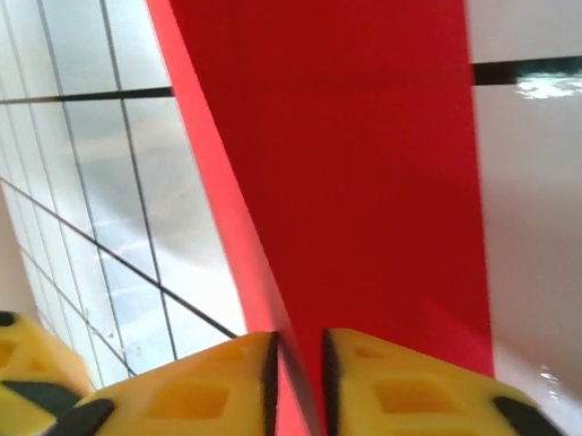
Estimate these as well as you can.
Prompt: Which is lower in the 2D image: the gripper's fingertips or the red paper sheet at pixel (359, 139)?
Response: In the 2D image, the gripper's fingertips appear lower than the red paper sheet at pixel (359, 139).

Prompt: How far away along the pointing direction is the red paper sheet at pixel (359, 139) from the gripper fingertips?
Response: I'd say 27 millimetres.

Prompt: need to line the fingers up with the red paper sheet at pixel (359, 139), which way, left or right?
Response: Right, that's it.

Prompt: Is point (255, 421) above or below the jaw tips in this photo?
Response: Point (255, 421) appears below the jaw tips in the photo.

